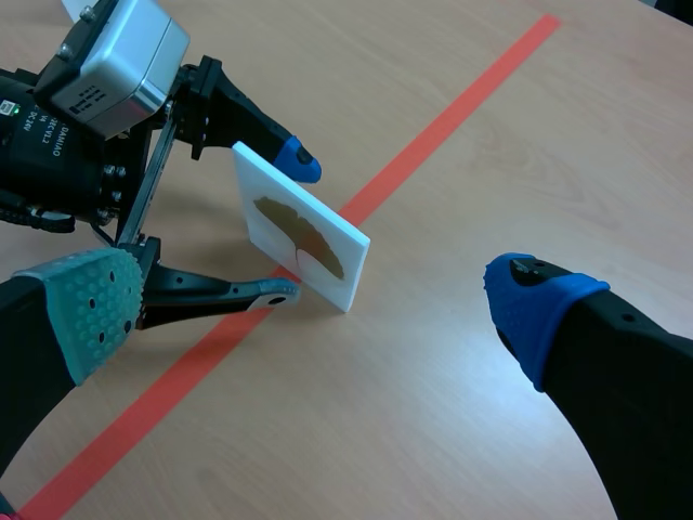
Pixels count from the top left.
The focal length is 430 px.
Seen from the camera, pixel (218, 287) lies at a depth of 218 mm.
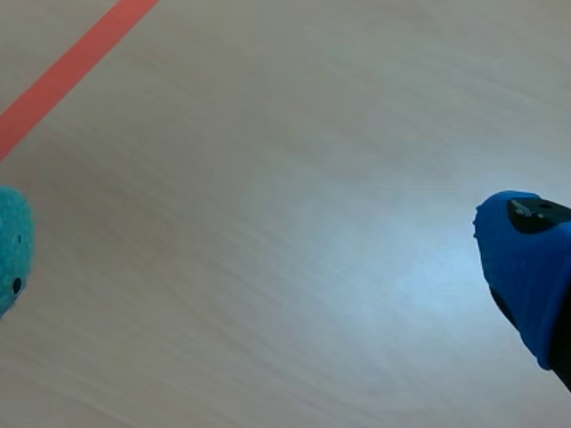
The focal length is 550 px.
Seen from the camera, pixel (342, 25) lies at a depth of 361 mm.
